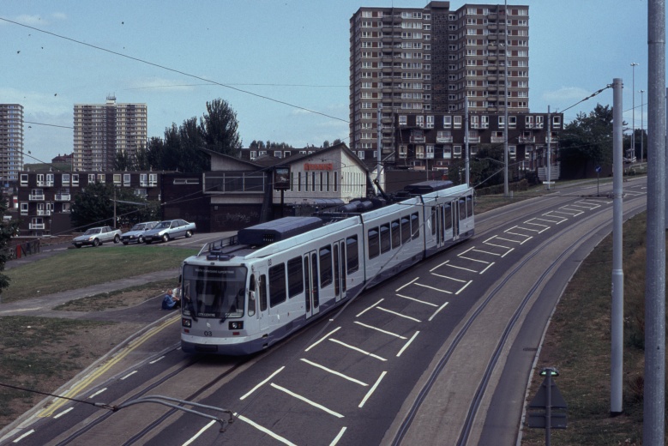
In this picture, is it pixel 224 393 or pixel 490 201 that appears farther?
pixel 490 201

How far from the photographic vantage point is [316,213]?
25.0 m

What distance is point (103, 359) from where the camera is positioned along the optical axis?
775 inches

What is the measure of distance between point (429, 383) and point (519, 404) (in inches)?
89.2

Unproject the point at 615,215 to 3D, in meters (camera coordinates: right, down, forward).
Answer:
(6.00, -0.16, 15.08)

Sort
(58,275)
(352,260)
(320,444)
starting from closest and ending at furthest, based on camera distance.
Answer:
(320,444) → (352,260) → (58,275)

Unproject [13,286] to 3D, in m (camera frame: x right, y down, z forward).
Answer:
(-16.76, 3.34, 36.94)

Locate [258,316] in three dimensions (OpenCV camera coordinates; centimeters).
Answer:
(-195, 243, 1828)

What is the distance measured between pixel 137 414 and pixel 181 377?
2.66m

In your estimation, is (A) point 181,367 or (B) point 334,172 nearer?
(A) point 181,367

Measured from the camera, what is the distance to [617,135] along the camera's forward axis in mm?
14656

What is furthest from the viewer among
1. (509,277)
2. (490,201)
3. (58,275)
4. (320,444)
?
(490,201)

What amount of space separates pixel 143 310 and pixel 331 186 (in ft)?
120

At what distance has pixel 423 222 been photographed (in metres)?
30.0

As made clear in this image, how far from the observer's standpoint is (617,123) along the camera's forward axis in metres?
14.6

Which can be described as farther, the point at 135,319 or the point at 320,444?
the point at 135,319

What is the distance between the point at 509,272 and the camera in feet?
96.4

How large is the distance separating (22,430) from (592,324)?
15821mm

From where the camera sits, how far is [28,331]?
2227cm

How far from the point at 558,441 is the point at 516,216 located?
3397 centimetres

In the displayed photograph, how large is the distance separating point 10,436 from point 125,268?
2515 centimetres

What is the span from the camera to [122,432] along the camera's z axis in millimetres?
13828

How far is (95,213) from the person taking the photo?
77.6 m
